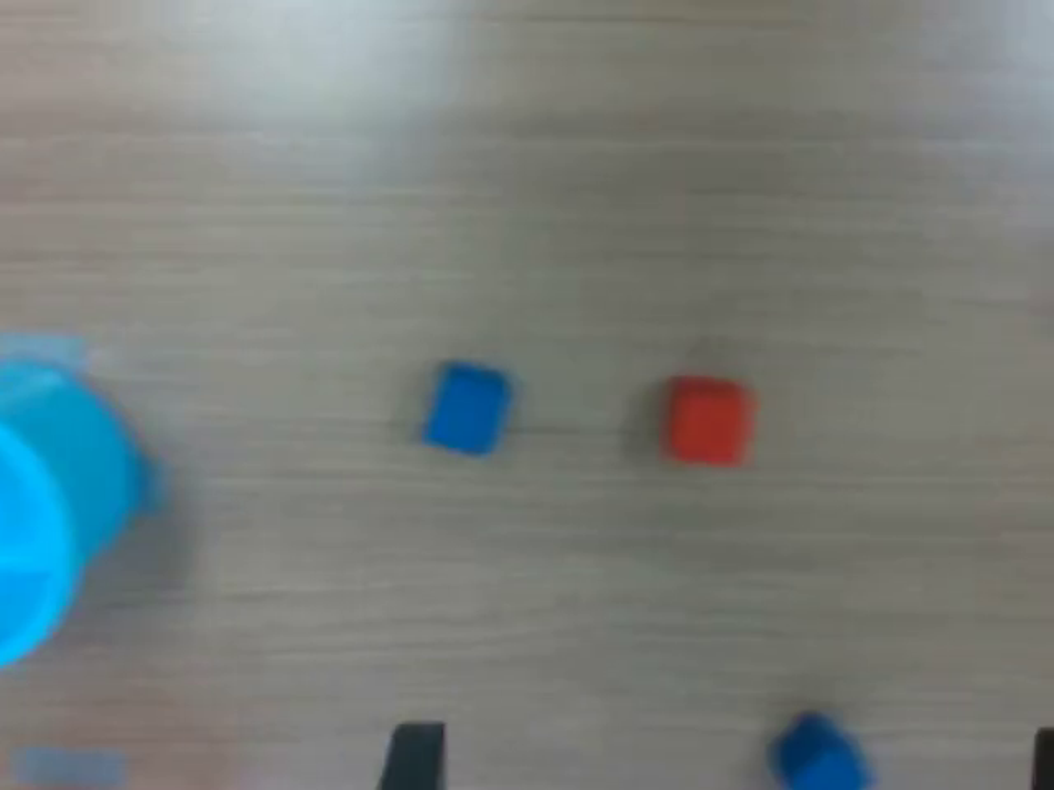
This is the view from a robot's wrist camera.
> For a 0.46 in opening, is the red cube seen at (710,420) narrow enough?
nope
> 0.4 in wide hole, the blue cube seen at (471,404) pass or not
nope
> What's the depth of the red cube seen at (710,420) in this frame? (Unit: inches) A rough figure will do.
~14 in
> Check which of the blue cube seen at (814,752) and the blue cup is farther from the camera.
the blue cube
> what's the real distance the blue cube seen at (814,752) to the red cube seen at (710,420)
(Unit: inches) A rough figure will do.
~6 in
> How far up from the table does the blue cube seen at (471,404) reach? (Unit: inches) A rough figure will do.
~1 in
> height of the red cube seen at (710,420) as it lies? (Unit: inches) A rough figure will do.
~1 in
